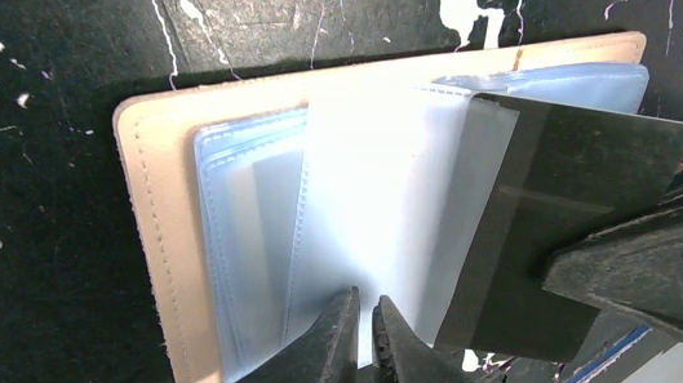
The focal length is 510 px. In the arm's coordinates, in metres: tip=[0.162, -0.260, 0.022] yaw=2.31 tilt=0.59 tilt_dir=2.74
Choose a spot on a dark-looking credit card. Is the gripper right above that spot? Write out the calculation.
Dark-looking credit card: at (572, 209)
Where the gripper would land: (348, 285)
Offset right in the image ≈ 0.047 m
Offset up in the image ≈ 0.031 m
Image right, in the arm's axes = (cos(yaw), sin(yaw)) = (cos(2.31), sin(2.31)) = (-0.674, 0.739)
Image up, in the arm's axes = (-sin(yaw), cos(yaw)) = (-0.739, -0.674)
Move = offset right · image right + offset up · image up = 0.047 · (-0.674, 0.739) + 0.031 · (-0.739, -0.674) = (-0.055, 0.014) m
Target = tip + move = (0.162, -0.260) + (-0.055, 0.014) = (0.107, -0.246) m
Distance to move = √((-0.055)² + 0.014²) = 0.057 m
Lined up (within 0.02 m)? 0.057 ≥ 0.02, so no
